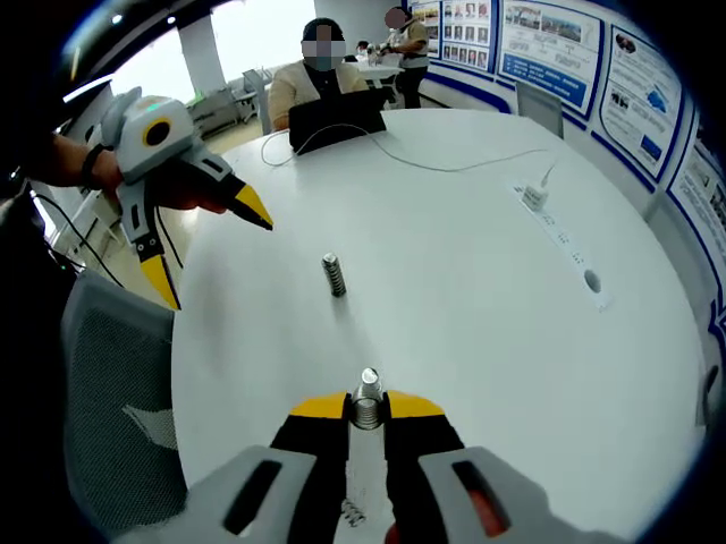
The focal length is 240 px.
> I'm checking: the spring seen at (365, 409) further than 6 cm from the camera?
yes
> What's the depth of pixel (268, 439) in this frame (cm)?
17
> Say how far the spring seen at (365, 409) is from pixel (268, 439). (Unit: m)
0.15
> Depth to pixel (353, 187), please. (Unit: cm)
37
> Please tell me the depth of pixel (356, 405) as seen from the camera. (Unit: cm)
10
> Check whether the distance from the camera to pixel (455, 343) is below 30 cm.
yes
